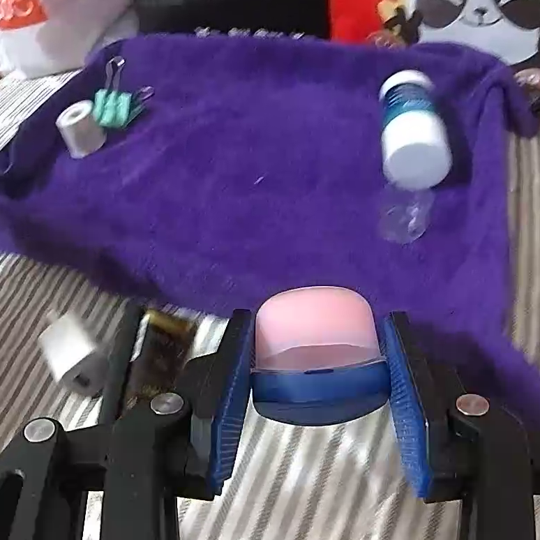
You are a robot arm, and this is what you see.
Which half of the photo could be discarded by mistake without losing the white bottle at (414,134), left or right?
Left

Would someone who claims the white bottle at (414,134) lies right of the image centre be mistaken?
No

